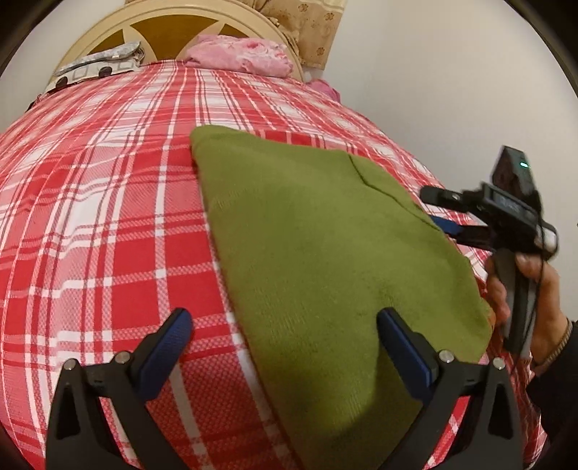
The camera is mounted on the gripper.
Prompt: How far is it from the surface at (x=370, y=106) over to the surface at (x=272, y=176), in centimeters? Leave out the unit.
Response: 194.9

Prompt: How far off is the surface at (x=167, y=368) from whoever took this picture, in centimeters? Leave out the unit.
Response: 7.7

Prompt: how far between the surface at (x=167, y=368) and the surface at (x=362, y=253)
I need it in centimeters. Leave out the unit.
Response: 12.1

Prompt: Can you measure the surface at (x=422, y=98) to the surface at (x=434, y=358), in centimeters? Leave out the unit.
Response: 177.7

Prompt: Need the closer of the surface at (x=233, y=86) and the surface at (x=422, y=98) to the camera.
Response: surface at (x=233, y=86)

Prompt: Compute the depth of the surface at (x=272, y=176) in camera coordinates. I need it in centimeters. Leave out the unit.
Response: 15.1

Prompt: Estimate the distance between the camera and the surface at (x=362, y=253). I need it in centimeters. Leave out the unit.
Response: 12.6

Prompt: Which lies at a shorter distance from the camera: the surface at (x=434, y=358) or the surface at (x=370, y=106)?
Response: surface at (x=434, y=358)

